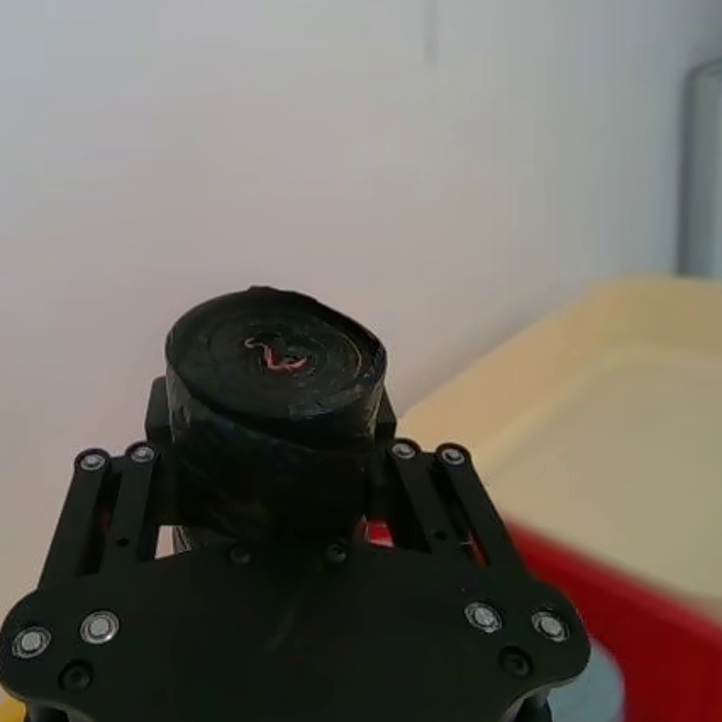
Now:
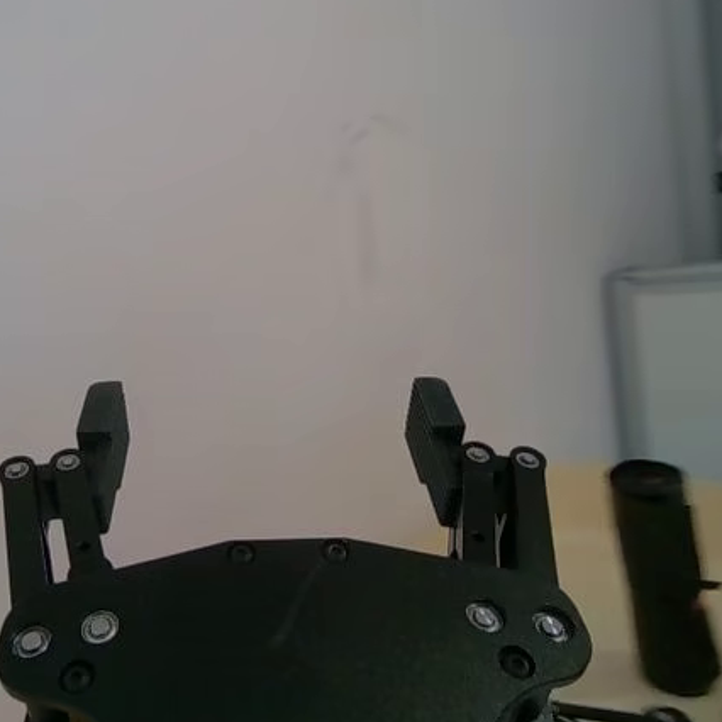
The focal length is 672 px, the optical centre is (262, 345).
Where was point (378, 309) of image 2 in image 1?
[440, 97]
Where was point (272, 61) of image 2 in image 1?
out of view
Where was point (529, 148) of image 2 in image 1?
out of view
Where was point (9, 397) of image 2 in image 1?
[28, 187]
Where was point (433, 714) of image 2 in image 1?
on the gripper
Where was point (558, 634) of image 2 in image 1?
on the gripper
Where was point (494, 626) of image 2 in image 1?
on the gripper
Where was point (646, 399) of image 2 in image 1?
[717, 210]
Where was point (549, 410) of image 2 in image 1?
[612, 222]
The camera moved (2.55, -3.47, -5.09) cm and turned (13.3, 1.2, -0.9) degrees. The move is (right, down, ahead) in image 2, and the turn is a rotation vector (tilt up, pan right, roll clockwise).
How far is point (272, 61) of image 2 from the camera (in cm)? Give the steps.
Same point in image 1: out of view, so can't triangulate
Estimated depth ≈ 53.0 cm
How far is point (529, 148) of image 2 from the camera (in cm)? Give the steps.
Same point in image 1: out of view, so can't triangulate
Estimated depth ≈ 75.6 cm
